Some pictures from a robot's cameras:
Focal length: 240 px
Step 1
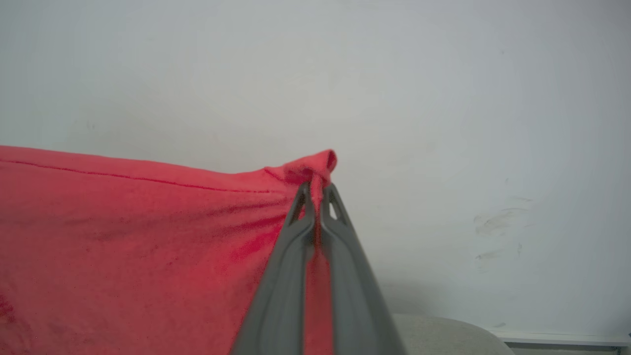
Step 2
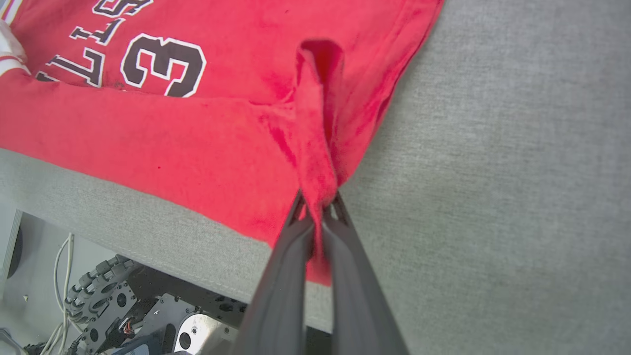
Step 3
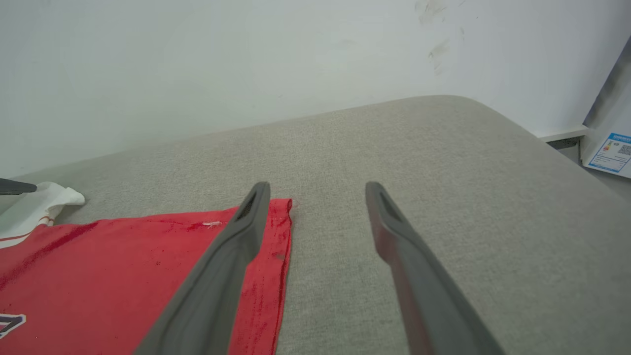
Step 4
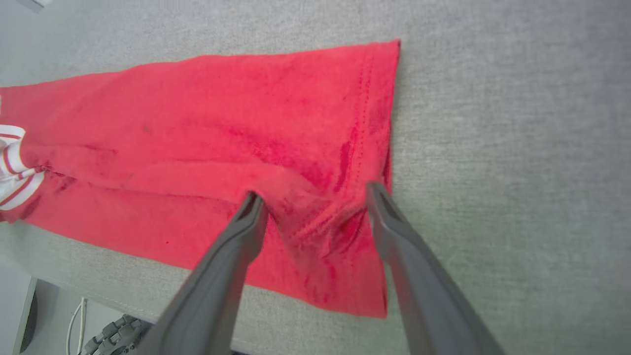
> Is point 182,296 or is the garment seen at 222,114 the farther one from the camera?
The garment seen at 222,114
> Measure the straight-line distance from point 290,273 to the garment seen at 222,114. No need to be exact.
Roughly 106 millimeters
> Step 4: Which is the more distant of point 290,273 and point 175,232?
Point 175,232
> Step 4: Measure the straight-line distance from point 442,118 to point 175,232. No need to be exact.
Roughly 179 millimeters
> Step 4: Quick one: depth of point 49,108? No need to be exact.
Roughly 223 millimeters
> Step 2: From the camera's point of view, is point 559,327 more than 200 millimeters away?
No
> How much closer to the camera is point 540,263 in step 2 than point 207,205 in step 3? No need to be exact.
139 millimeters
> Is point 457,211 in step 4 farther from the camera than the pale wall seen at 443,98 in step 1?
No
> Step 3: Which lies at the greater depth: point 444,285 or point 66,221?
Point 66,221
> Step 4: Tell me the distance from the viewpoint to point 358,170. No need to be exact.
Roughly 124 millimeters
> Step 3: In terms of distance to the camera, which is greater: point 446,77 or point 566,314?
Point 446,77
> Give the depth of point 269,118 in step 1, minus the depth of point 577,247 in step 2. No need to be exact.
267 millimeters
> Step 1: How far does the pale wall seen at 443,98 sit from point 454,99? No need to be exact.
Roughly 17 millimeters
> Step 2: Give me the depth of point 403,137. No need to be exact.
Roughly 139 millimeters
